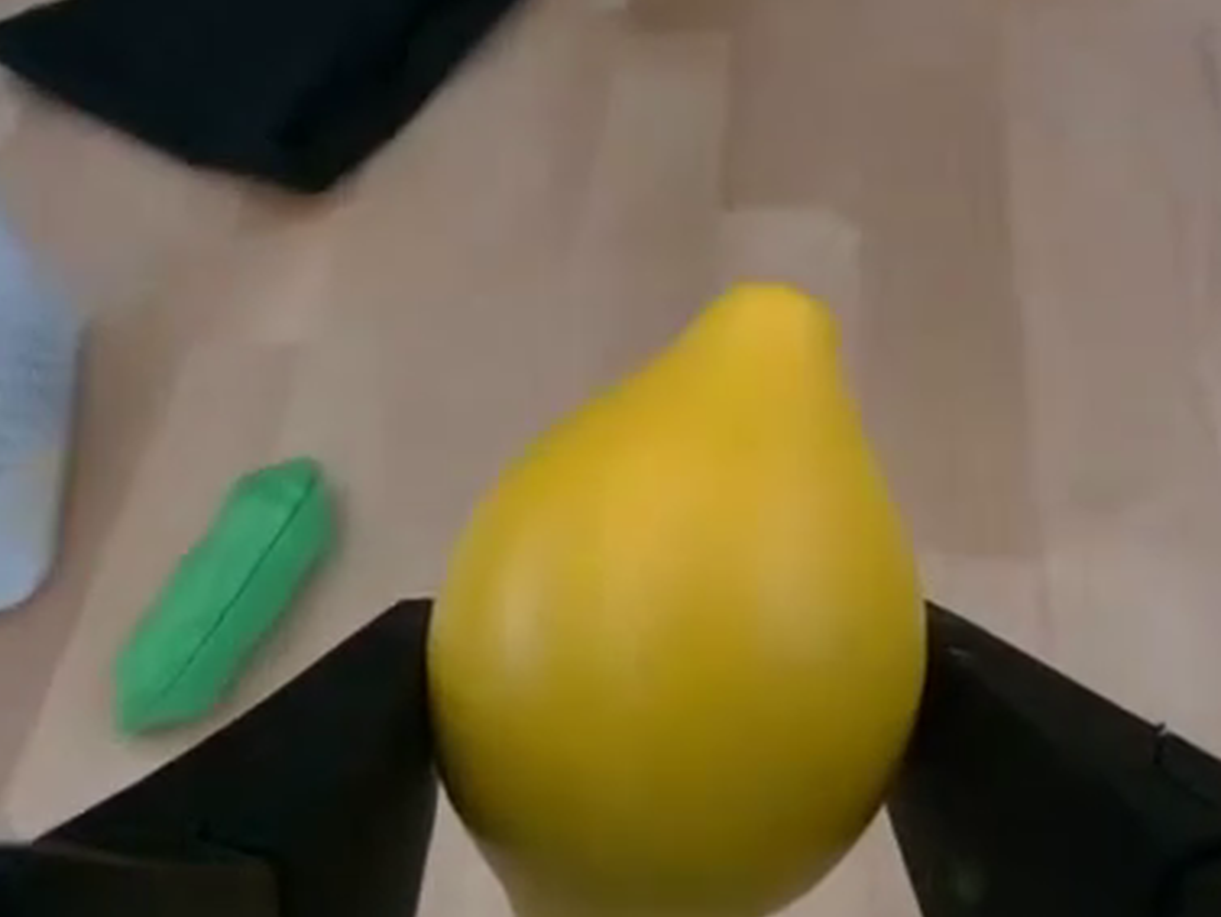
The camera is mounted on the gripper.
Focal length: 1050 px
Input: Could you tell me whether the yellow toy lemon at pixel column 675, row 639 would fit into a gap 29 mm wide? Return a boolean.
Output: false
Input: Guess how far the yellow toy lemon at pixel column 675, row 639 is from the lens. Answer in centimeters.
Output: about 7.6 cm
